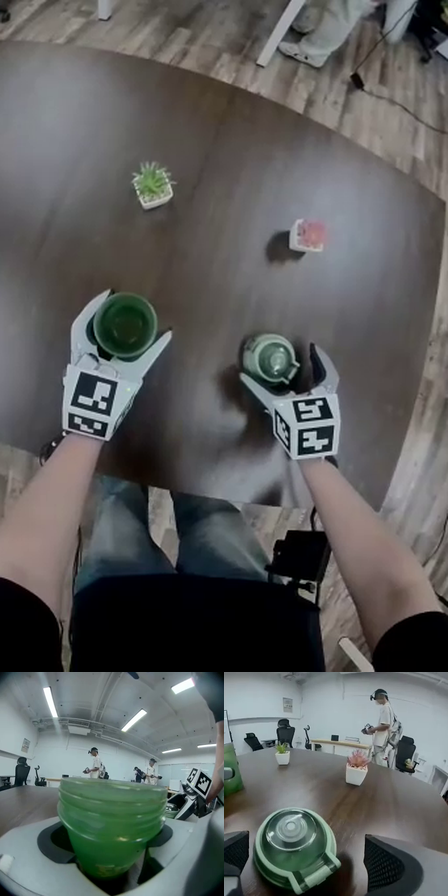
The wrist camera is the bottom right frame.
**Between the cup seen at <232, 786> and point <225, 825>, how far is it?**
0.115 meters

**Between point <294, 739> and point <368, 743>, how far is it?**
2.855 meters

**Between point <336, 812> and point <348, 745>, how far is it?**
1.443 meters

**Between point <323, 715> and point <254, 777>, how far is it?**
3.804 meters

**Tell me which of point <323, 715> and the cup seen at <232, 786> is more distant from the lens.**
Point <323, 715>

